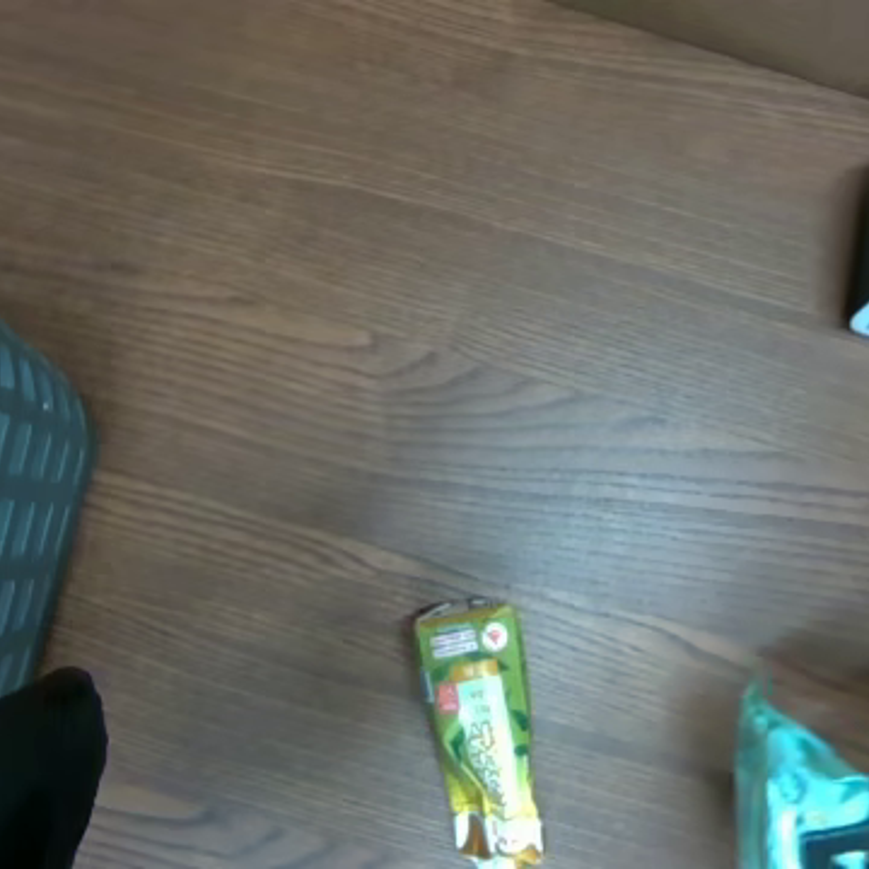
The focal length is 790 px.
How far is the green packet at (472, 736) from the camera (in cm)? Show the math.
Physical span ≈ 4.8 cm
Edges: (439, 743), (529, 726)
Apparent span = √((529 − 439)² + (743 − 726)²) = 92 px
Depth = focal length × physical span / apparent span = 790 × 4.8 / 92 = 41.2 cm
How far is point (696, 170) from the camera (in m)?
0.512
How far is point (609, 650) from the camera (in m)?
0.461
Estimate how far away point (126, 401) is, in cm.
46.0
